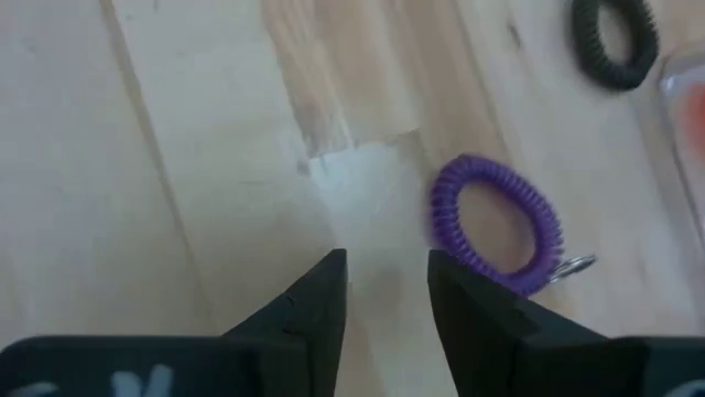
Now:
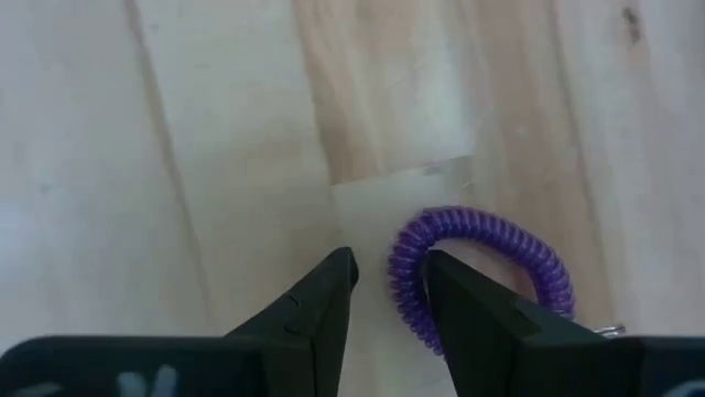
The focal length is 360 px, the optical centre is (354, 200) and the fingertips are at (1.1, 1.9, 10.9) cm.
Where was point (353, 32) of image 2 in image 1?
[316, 28]
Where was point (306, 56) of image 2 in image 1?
[276, 46]
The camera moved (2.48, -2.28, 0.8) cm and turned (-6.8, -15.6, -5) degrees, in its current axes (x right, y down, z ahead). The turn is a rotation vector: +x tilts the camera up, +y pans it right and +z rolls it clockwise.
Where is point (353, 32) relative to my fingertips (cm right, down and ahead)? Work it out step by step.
Match in image 1: (316, 28)
Lens distortion: small
With the camera's turn undone = (316, 28) rotated by (6.8, 15.6, 5) degrees = (434, -30)
Parallax in x = 434 - 353 = 81 px
Pixels from centre = 434 - 354 = 80 px
Depth = (focal length × move right - pixels from centre × move ahead) / parallax = (360 × 2.48 - 80 × 0.8) / 81 = (892.8 - 64) / 81 = 828.8 / 81 = 10.2 cm
Right of the camera = (x - centre x) × depth / focal length = (353 - 354) × 10.2 / 360 = 0.0 cm
Down from the camera = (y - centre y) × depth / focal length = (32 - 200) × 10.2 / 360 = -4.8 cm
From the fingertips = (right, down, depth) - fingertips = (0.0, -4.8, 10.2) - (1.1, 1.9, 10.9) = (-1.1, -6.7, -0.7) cm
Would closing now pinch that exact spot? no
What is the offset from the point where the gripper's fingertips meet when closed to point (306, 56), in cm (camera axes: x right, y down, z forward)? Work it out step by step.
Match in image 1: (276, 46)
Lens distortion: small
With the camera's turn undone = (276, 46) rotated by (6.8, 15.6, 5) degrees = (390, -7)
Parallax in x = 390 - 306 = 84 px
Pixels from centre = 390 - 354 = 36 px
Depth = (focal length × move right - pixels from centre × move ahead) / parallax = (360 × 2.48 - 36 × 0.8) / 84 = (892.8 - 28.8) / 84 = 864 / 84 = 10.3 cm
Right of the camera = (x - centre x) × depth / focal length = (306 - 354) × 10.3 / 360 = -1.4 cm
Down from the camera = (y - centre y) × depth / focal length = (56 - 200) × 10.3 / 360 = -4.1 cm
From the fingertips = (right, down, depth) - fingertips = (-1.4, -4.1, 10.3) - (1.1, 1.9, 10.9) = (-2.5, -6.0, -0.6) cm
Would closing now pinch that exact spot? no
